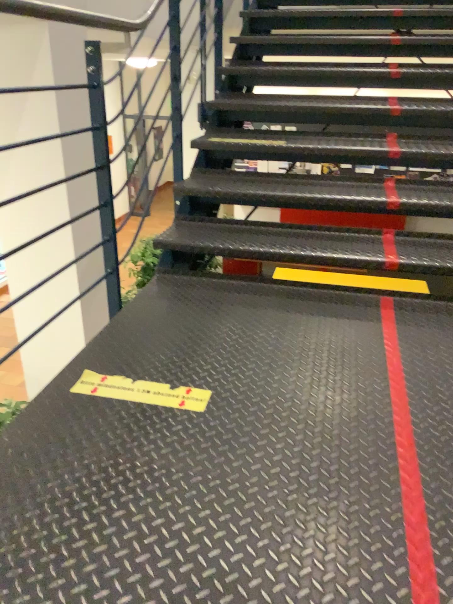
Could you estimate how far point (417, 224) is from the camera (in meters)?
2.20

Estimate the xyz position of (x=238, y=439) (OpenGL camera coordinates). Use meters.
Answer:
(0.03, -0.36, -1.27)

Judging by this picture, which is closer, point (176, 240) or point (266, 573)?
point (266, 573)

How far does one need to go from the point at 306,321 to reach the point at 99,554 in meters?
1.14

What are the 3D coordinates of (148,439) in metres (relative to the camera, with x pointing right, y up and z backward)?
(-0.19, -0.36, -1.26)

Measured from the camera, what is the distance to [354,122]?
267cm

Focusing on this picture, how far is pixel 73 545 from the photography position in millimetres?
976

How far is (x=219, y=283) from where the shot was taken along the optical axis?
7.15 ft

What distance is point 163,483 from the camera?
1.12 meters

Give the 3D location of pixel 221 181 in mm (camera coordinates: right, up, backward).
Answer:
(-19, 574, -2525)

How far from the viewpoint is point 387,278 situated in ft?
6.90

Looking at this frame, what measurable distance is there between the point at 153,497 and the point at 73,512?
0.17 m

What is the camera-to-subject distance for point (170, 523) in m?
1.02

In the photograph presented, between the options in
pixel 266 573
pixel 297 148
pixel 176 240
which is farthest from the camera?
pixel 297 148

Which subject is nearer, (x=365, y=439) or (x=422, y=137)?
(x=365, y=439)

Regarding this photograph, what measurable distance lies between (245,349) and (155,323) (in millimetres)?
373

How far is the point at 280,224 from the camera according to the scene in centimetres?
236

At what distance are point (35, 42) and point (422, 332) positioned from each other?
279cm

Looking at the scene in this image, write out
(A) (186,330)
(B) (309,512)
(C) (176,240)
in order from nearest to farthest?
1. (B) (309,512)
2. (A) (186,330)
3. (C) (176,240)

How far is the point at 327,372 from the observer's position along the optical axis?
156cm

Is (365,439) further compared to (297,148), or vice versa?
(297,148)

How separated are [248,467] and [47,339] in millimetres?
2969

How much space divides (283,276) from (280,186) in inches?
21.5
